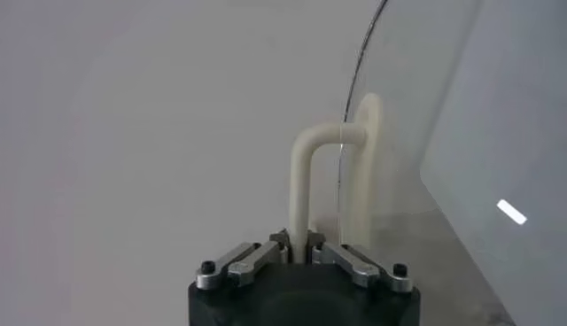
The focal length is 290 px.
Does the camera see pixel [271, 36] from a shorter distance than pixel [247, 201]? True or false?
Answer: true
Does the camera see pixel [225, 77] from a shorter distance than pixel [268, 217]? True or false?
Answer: true
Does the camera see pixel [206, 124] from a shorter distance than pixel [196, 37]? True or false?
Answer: false
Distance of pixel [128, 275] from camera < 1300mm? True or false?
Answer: true
